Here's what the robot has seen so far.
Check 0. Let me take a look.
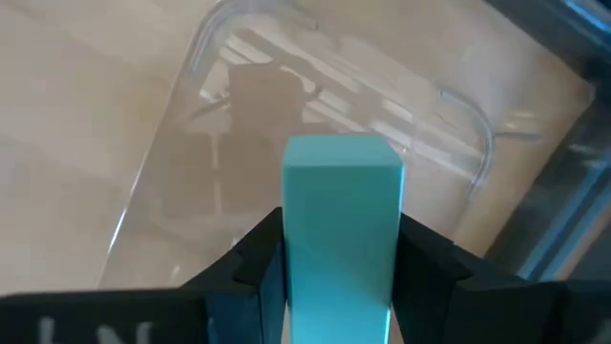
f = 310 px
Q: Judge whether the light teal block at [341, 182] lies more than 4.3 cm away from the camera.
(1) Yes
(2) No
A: (1) Yes
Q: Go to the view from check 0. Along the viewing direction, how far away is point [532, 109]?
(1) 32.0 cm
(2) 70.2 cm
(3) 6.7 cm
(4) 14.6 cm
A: (4) 14.6 cm
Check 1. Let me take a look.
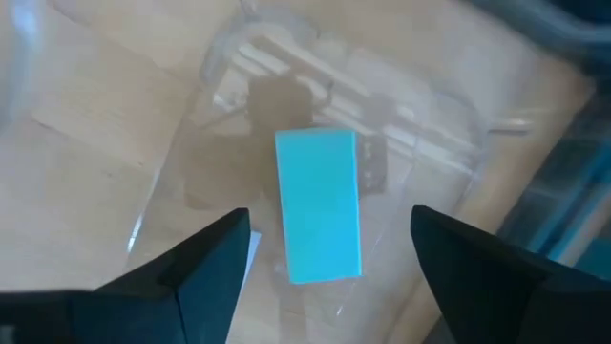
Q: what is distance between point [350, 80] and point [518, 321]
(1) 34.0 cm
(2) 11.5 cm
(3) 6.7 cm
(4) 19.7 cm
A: (2) 11.5 cm
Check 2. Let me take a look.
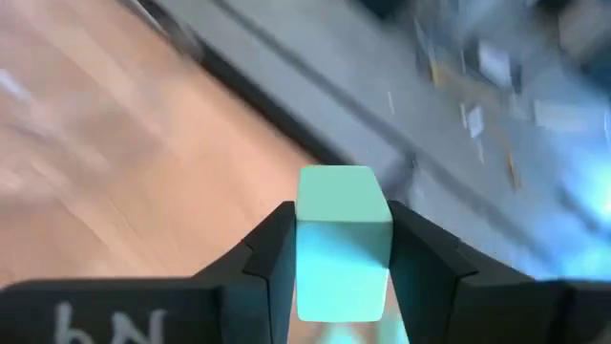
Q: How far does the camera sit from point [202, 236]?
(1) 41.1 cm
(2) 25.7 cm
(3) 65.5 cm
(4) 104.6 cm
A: (2) 25.7 cm
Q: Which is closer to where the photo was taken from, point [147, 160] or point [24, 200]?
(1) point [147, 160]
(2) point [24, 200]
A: (2) point [24, 200]
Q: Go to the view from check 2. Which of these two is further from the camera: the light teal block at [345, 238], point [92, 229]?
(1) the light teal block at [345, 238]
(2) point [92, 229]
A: (2) point [92, 229]
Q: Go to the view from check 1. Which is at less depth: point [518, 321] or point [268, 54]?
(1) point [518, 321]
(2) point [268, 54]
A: (1) point [518, 321]
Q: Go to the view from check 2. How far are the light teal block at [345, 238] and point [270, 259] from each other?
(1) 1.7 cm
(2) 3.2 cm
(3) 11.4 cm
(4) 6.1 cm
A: (2) 3.2 cm
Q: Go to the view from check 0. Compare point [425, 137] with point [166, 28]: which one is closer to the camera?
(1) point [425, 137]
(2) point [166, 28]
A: (2) point [166, 28]
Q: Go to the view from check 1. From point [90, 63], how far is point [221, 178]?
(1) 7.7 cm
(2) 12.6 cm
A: (1) 7.7 cm
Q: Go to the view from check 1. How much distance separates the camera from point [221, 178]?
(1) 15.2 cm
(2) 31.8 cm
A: (1) 15.2 cm
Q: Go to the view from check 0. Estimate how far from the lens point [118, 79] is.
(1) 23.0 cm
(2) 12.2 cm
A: (2) 12.2 cm
